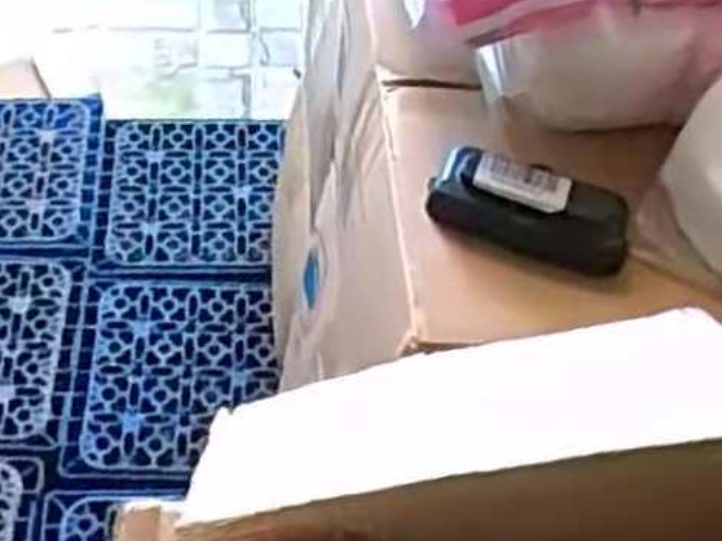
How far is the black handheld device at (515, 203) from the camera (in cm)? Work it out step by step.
Opposite edges: (429, 180), (627, 251)
Physical size ~ 11.7 cm
Size in pixels = sqrt((627 - 429)**2 + (251 - 180)**2) = 210 px
Focal length ~ 1070 px
Depth = focal length * physical size / size in pixels = 1070 * 11.7 / 210 = 59.6 cm
